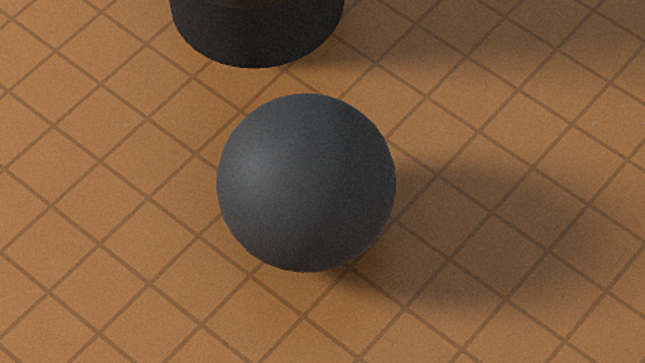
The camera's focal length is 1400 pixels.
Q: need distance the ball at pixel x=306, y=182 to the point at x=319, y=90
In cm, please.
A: 10.4 centimeters
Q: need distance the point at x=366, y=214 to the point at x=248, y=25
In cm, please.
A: 11.1 centimeters
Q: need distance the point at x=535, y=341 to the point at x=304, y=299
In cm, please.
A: 8.8 centimeters
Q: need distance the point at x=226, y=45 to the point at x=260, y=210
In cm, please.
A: 11.1 centimeters
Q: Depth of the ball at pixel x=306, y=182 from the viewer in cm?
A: 48.6 centimeters
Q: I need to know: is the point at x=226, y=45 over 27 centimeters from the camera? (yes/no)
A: yes
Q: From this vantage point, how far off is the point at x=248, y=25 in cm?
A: 56.5 centimeters
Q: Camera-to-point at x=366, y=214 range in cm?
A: 49.7 centimeters
